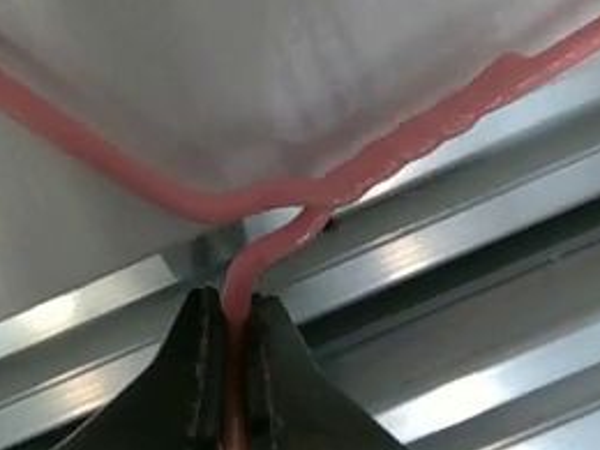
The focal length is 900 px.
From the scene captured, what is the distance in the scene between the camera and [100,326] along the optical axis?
135 millimetres

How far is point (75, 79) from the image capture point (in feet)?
0.37

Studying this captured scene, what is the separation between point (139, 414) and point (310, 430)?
1.8 centimetres

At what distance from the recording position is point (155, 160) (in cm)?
11.9

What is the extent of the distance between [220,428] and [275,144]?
0.04 meters

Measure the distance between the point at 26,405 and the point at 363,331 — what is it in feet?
0.18

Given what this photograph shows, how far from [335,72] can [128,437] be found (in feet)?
0.18

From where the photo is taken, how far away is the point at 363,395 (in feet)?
0.48

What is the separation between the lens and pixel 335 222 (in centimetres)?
13.7

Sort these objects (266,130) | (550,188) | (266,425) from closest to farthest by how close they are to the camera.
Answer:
(266,425)
(266,130)
(550,188)

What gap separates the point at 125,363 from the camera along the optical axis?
13.9cm

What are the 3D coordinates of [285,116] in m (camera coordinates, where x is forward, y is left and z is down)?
(0.120, 0.002, -0.015)

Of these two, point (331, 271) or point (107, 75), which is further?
point (331, 271)

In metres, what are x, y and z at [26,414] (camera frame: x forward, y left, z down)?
(0.140, 0.043, 0.030)

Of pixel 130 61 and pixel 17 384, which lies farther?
pixel 17 384

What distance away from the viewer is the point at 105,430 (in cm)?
9.0

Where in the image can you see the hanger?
[506, 70]

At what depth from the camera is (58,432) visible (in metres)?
0.14
